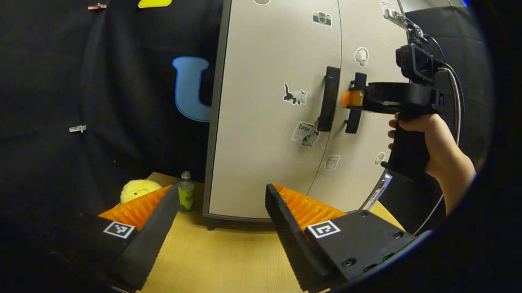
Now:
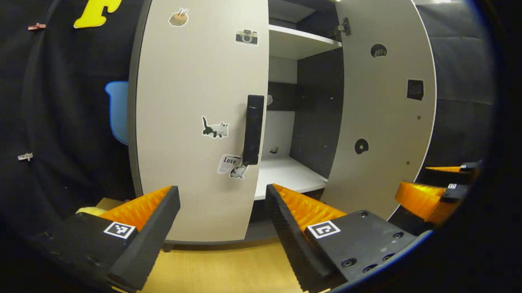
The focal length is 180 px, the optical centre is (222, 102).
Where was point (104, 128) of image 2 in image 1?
[168, 101]
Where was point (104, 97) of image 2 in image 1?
[171, 71]
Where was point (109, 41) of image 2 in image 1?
[176, 20]
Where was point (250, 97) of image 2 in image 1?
[328, 69]
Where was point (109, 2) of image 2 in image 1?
out of view
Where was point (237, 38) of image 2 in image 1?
[314, 18]
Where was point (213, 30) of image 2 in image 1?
[293, 10]
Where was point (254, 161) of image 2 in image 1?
[328, 129]
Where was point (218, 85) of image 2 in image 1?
[299, 57]
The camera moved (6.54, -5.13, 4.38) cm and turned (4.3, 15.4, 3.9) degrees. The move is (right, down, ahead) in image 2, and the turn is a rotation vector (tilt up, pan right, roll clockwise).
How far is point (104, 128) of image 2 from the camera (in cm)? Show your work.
Same point in image 1: (168, 101)
Lens distortion: too large to triangulate
Depth by eye ≈ 64.9 cm
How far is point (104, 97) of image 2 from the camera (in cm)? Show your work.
Same point in image 1: (171, 71)
Lens distortion: too large to triangulate
Depth by eye ≈ 64.3 cm
